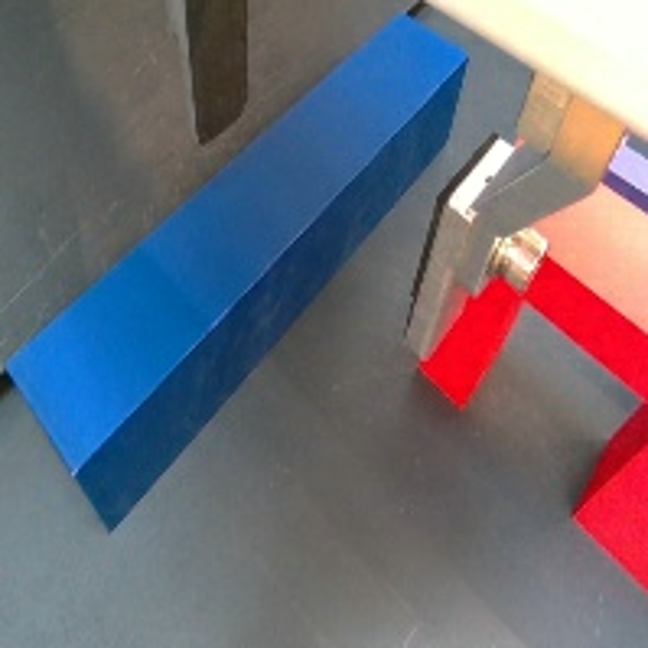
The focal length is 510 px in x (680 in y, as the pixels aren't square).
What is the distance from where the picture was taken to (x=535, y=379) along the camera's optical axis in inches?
7.79

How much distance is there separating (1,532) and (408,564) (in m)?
0.130

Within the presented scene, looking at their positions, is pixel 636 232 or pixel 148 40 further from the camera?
pixel 148 40

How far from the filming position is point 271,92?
0.761 ft

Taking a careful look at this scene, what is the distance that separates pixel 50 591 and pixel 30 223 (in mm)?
93

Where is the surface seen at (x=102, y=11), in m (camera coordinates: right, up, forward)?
(-0.084, 0.089, 0.184)

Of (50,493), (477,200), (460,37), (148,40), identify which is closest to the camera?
(477,200)

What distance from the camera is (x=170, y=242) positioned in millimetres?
165

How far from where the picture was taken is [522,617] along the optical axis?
0.160 metres

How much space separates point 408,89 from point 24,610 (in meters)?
0.196

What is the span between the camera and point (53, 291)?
6.95 inches

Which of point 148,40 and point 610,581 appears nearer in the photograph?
point 610,581

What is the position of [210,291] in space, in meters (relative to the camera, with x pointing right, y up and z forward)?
(-0.036, 0.008, 0.158)

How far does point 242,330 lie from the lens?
168 mm

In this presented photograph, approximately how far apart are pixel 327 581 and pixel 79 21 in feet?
0.563

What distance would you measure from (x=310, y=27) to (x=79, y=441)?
0.184m

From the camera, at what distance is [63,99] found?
176 millimetres

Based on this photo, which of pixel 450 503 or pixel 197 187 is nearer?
pixel 450 503

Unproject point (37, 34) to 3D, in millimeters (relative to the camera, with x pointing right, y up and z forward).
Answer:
(-102, 77, 170)

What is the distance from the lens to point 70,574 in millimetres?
152

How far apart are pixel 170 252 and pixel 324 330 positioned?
0.211 feet

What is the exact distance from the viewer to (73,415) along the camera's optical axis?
0.136m

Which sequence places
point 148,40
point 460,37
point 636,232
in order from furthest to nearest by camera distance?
point 460,37 → point 148,40 → point 636,232
